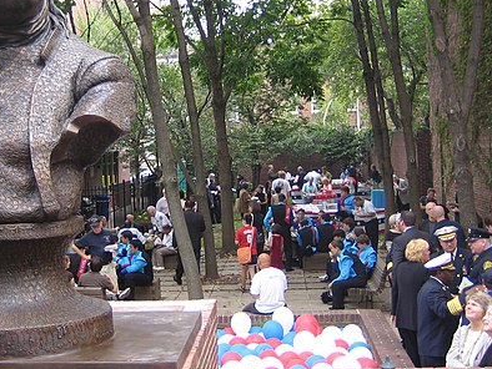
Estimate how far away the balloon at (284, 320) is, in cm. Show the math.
Opposite edges: (273, 311), (291, 330)
Physical size: about 27.2 cm
Size in the image = sqrt((291 - 273)^2 + (330 - 311)^2) = 26 px
Focal length: about 870 px
Depth = focal length * physical size / size in the image = 870 * 27.2 / 26 = 910.2 cm
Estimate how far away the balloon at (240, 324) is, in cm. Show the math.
Opposite edges: (242, 311), (242, 337)
Physical size: about 26.4 cm
Size in the image = 337 - 311 = 26 px
Depth = focal length * physical size / size in the image = 870 * 26.4 / 26 = 883.4 cm
